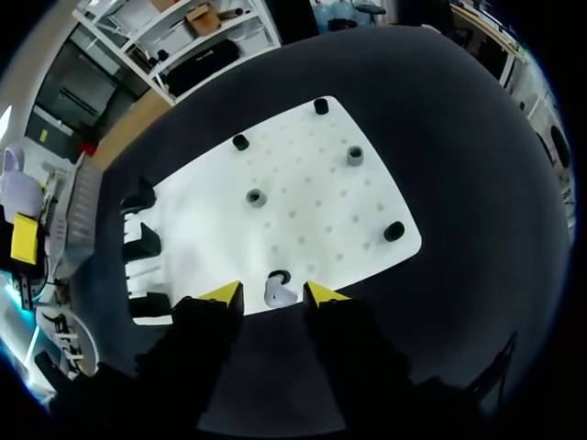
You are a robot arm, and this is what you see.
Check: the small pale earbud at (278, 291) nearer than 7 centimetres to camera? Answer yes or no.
no
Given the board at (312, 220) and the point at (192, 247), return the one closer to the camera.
the board at (312, 220)
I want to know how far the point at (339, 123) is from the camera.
15.0 centimetres
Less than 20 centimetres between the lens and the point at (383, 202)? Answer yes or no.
yes
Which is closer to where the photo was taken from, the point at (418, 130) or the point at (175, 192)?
the point at (418, 130)
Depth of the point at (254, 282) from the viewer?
13.3 centimetres
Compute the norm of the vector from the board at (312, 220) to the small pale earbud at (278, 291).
5.7 centimetres
